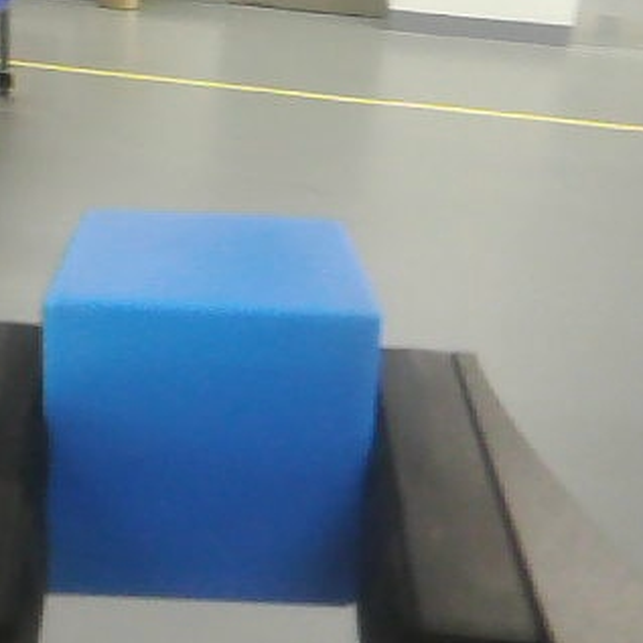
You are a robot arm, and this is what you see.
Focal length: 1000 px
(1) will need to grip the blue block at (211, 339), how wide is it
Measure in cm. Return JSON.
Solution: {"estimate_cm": 3.2}
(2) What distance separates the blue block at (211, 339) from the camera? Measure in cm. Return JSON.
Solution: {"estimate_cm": 9.5}
